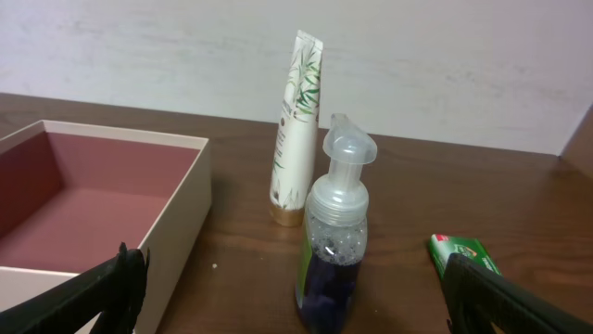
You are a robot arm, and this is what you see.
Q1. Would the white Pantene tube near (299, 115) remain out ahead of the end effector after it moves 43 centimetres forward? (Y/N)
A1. N

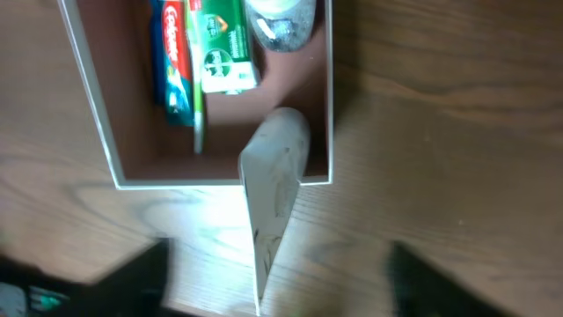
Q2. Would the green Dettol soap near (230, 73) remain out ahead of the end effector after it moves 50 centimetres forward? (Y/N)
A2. N

